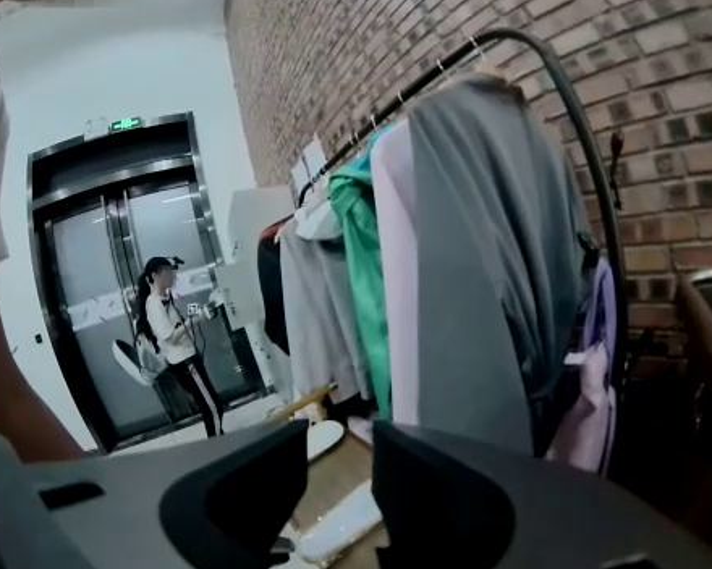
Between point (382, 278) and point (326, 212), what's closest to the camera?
point (382, 278)
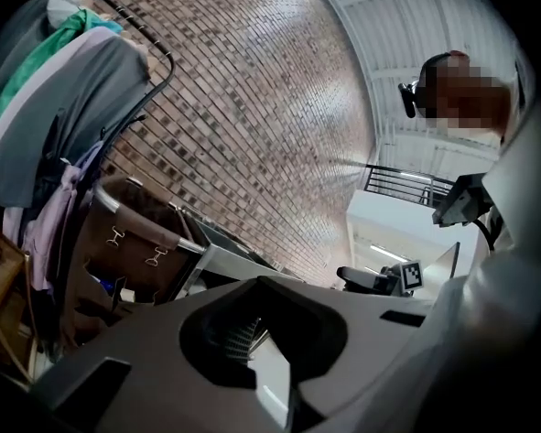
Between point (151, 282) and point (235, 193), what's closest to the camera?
point (151, 282)
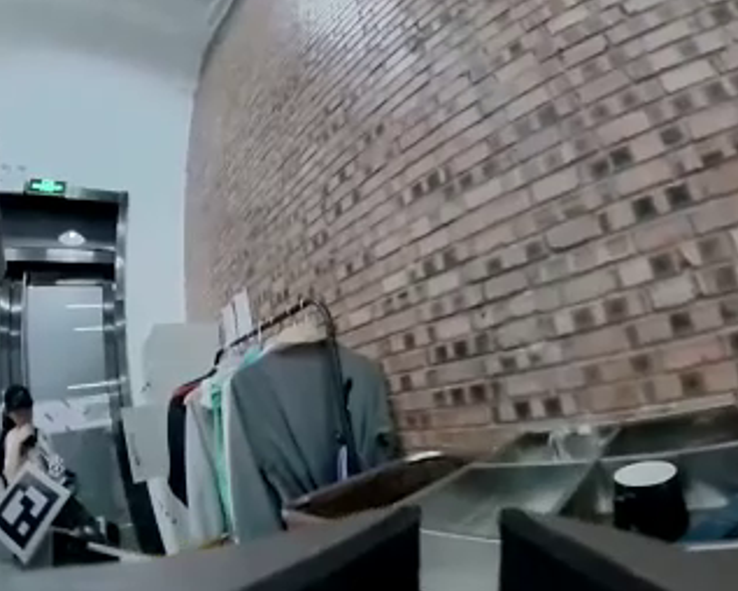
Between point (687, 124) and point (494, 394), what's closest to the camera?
point (687, 124)
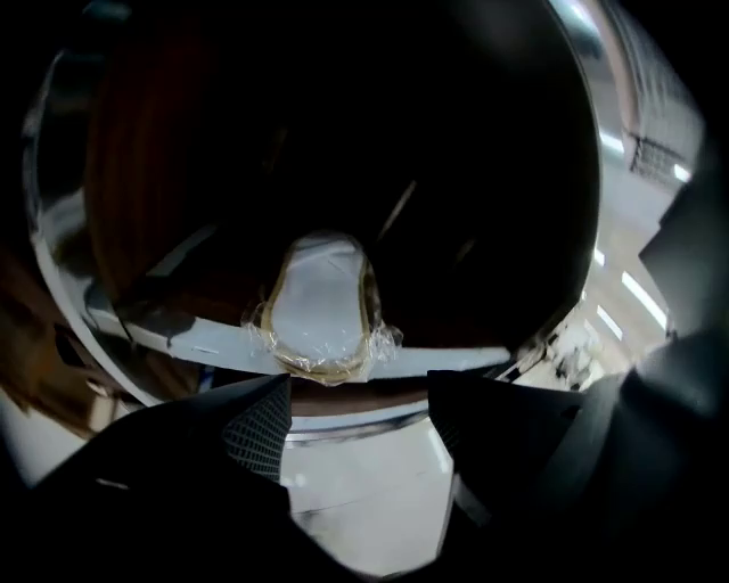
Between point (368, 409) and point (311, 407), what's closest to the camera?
point (311, 407)
